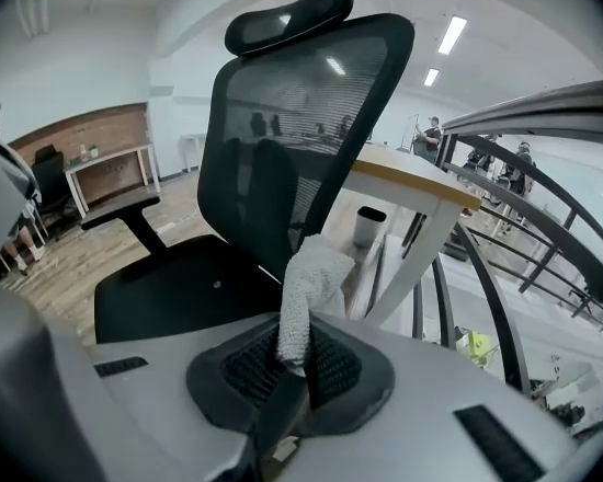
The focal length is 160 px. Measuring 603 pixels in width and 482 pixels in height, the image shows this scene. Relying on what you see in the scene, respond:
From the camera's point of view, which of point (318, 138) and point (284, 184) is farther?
point (284, 184)

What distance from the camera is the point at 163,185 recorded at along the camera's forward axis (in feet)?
6.991

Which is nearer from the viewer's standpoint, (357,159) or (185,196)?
(357,159)

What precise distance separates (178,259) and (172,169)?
3068mm

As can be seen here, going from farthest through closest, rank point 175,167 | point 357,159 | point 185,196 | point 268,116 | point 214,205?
point 175,167 → point 185,196 → point 214,205 → point 357,159 → point 268,116

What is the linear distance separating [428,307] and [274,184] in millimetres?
960

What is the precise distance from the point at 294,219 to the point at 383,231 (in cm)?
148.4

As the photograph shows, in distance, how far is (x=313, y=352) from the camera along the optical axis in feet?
0.307

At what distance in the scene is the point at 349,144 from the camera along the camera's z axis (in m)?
0.191

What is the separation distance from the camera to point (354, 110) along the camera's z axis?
0.175 m

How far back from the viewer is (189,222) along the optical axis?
4.504 ft

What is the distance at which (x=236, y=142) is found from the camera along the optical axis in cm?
31.9

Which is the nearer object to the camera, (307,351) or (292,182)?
(307,351)

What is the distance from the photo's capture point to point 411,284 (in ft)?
1.272

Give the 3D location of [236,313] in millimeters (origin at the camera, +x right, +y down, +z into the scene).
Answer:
(-144, 163, 340)

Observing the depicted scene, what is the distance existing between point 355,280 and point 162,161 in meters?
3.359

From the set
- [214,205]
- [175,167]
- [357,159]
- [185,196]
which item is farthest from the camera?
[175,167]

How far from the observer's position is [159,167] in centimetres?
213.9

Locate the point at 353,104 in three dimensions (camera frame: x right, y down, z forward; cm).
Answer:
(7.0, -17.9, 17.4)

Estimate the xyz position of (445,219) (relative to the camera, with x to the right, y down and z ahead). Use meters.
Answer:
(0.290, -0.039, 0.271)

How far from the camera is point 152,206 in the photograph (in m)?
1.579

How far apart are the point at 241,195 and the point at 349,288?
0.850m

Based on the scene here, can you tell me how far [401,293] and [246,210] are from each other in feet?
1.502
